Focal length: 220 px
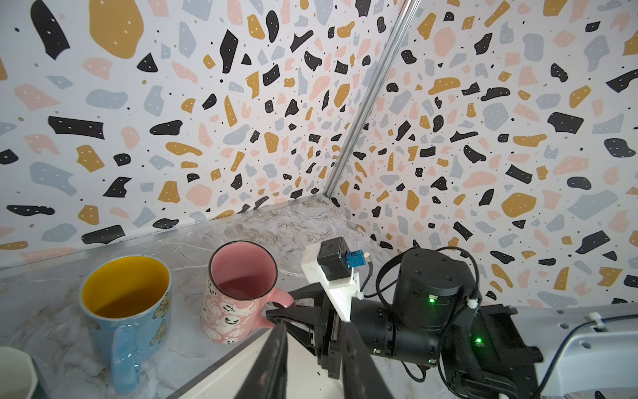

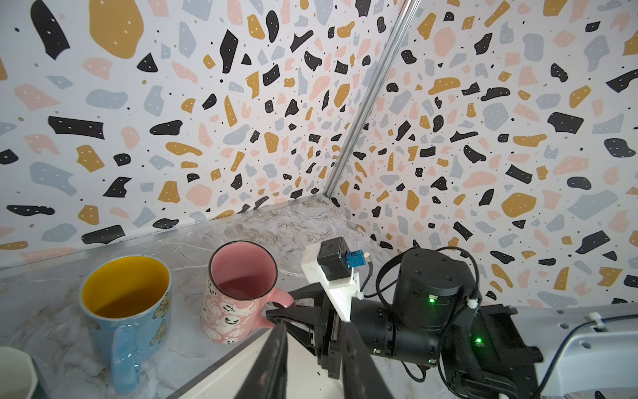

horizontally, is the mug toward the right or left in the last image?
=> left
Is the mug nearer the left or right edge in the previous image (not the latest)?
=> left
